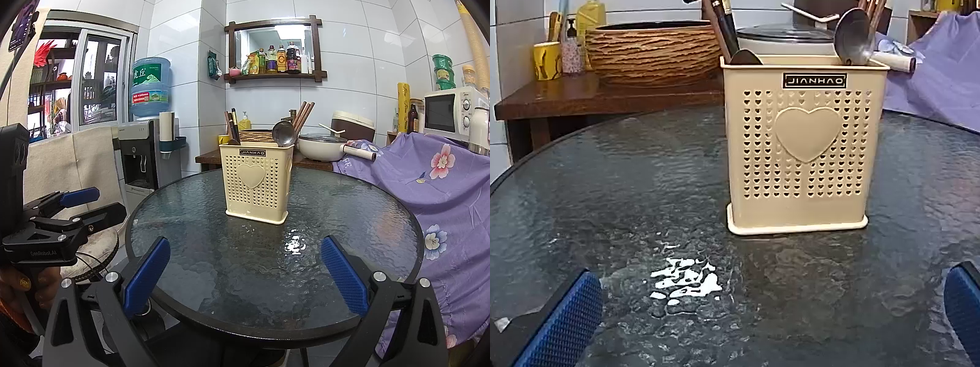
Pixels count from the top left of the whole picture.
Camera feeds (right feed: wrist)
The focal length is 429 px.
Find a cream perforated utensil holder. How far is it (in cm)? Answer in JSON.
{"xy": [800, 144], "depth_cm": 36.4}
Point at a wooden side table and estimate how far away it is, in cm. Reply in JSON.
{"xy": [595, 99], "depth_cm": 90.2}
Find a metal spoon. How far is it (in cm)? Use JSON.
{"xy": [854, 38], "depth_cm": 39.1}
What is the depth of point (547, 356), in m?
0.077
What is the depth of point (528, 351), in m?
0.071
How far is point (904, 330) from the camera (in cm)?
26.7
